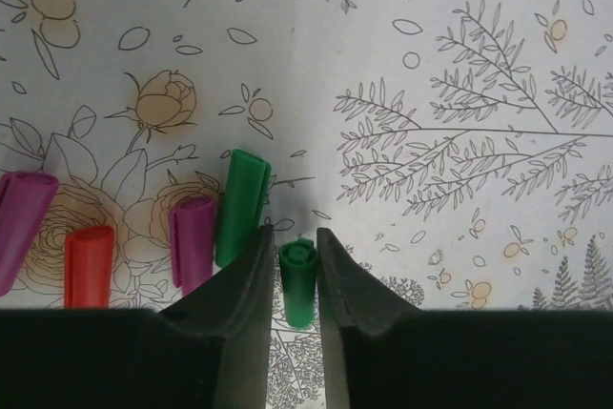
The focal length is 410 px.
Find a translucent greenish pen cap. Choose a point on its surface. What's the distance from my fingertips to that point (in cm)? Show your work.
Where the fingertips would meet: pixel (298, 236), depth ≈ 14.9 cm
Translucent greenish pen cap: pixel (250, 170), depth ≈ 13.0 cm
Ahead = object depth - fingertip depth = 13.0 - 14.9 = -1.9 cm
Right of the fingertips ≈ -1.5 cm
Down from the fingertips ≈ -2.3 cm
Straight-line distance = √(ahead² + right² + down²) = √((-1.9)² + (-1.5)² + (-2.3)²) = 3.3 cm
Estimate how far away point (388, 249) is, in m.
0.170
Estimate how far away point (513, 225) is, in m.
0.185
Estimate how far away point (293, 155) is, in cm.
14.3
